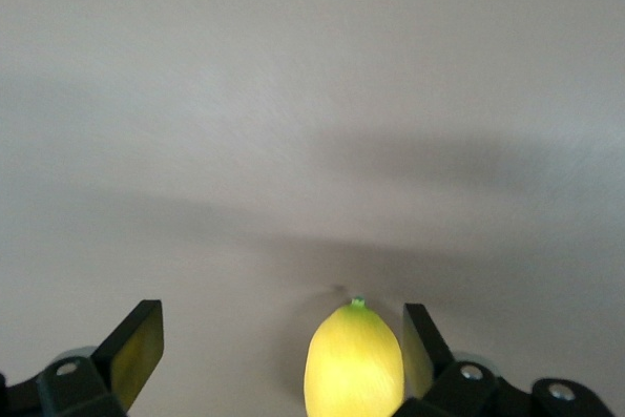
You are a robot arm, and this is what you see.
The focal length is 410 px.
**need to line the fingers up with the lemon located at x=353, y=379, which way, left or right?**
right

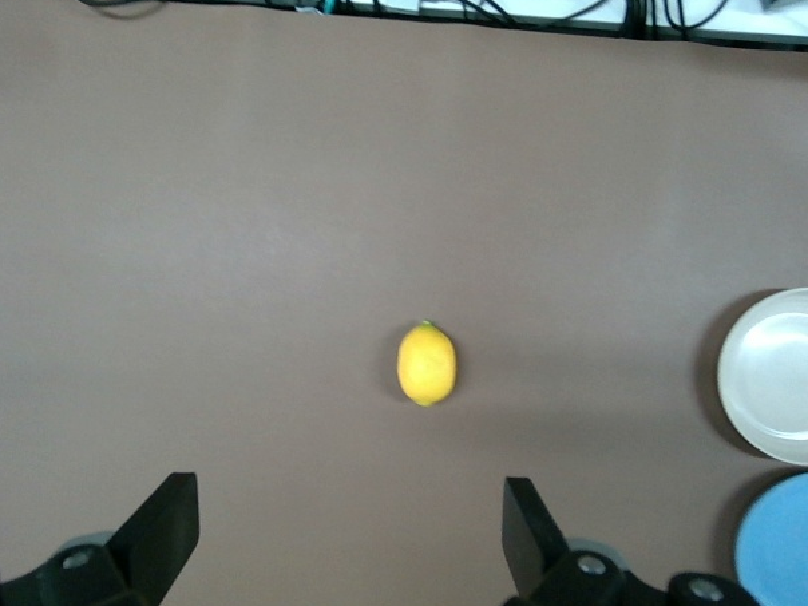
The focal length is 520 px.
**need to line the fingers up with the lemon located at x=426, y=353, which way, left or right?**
right

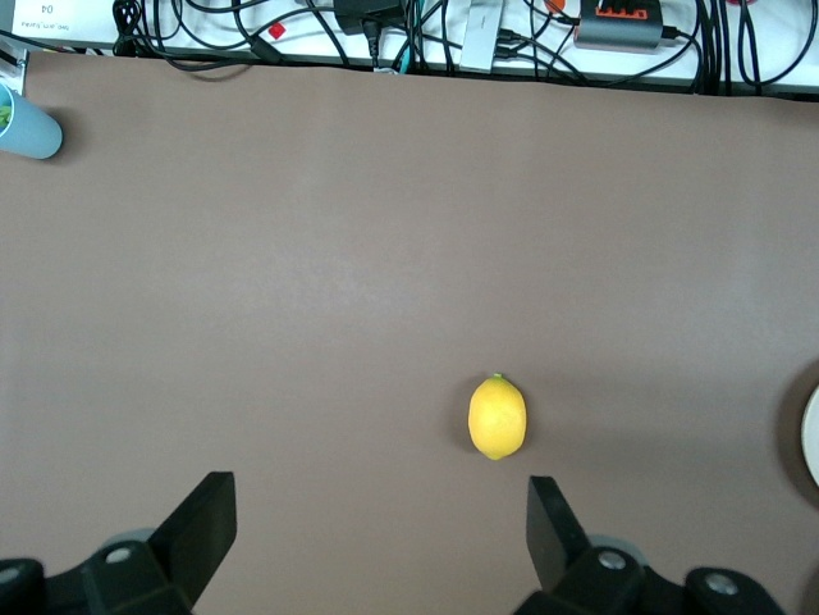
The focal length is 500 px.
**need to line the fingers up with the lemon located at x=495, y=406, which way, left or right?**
right

